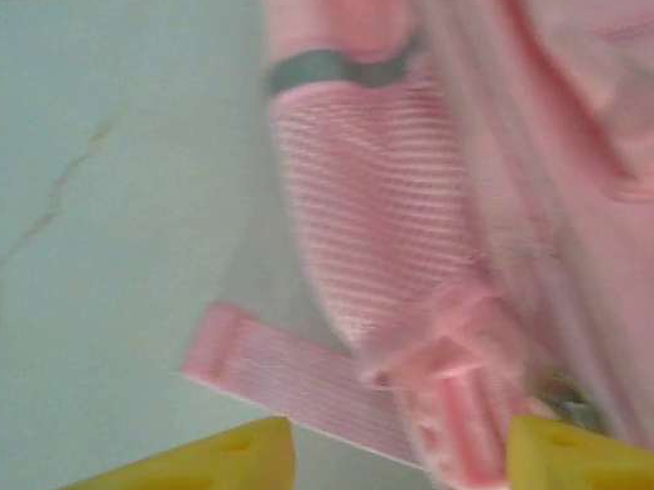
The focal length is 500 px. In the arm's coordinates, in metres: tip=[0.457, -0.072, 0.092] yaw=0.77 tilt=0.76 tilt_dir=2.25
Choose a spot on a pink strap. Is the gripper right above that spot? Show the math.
Pink strap: pixel (291, 378)
Where the gripper would land: (383, 431)
Offset right in the image ≈ -0.030 m
Offset up in the image ≈ 0.017 m
Image right, in the arm's axes = (cos(yaw), sin(yaw)) = (cos(0.77), sin(0.77)) = (0.718, 0.696)
Image up, in the arm's axes = (-sin(yaw), cos(yaw)) = (-0.696, 0.718)
Move = offset right × image right + offset up × image up = -0.030 × (0.718, 0.696) + 0.017 × (-0.696, 0.718) = (-0.033, -0.009) m
Goal = tip + move = (0.457, -0.072) + (-0.033, -0.009) = (0.424, -0.081) m
Length of the move = √((-0.033)² + (-0.009)²) = 0.034 m
Lined up (within 0.02 m)? 0.034 ≥ 0.02, so no
